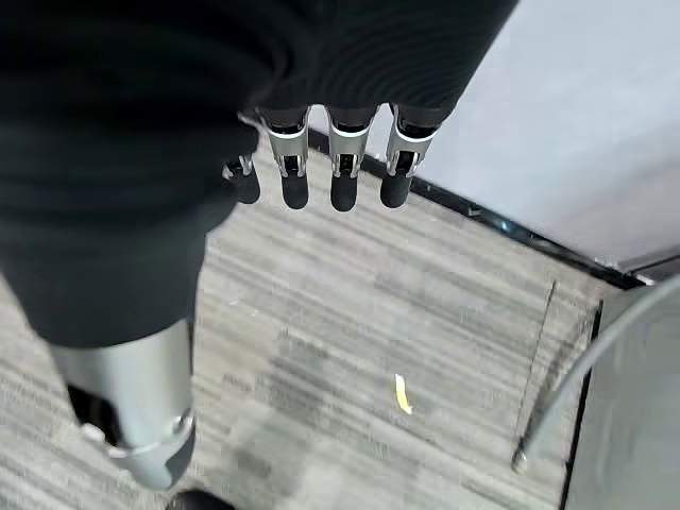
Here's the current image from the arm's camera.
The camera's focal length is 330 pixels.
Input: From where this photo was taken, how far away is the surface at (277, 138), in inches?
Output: Around 5.3 in.
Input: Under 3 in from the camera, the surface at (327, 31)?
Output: Yes
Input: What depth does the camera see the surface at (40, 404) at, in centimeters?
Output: Looks like 56.3 cm.
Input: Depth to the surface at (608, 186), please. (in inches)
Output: Approximately 21.3 in.
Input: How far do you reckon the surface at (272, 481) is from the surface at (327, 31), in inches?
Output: About 25.7 in apart.
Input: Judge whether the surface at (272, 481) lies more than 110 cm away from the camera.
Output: No
